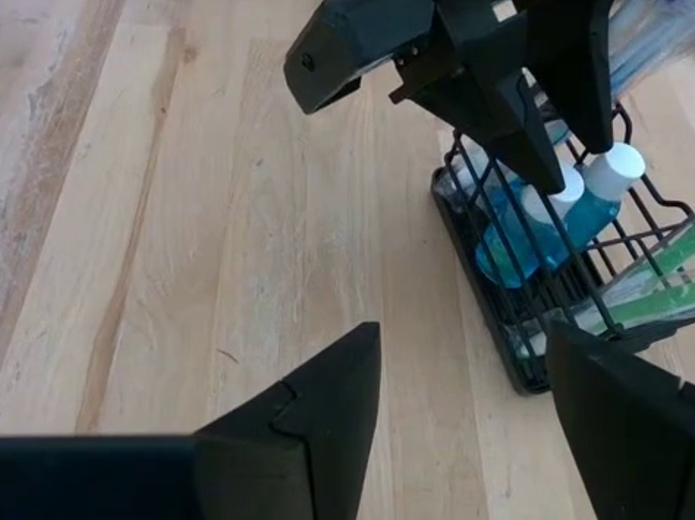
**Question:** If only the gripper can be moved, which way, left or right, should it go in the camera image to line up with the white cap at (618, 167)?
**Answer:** Right.

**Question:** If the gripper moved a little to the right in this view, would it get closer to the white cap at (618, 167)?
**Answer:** Yes.

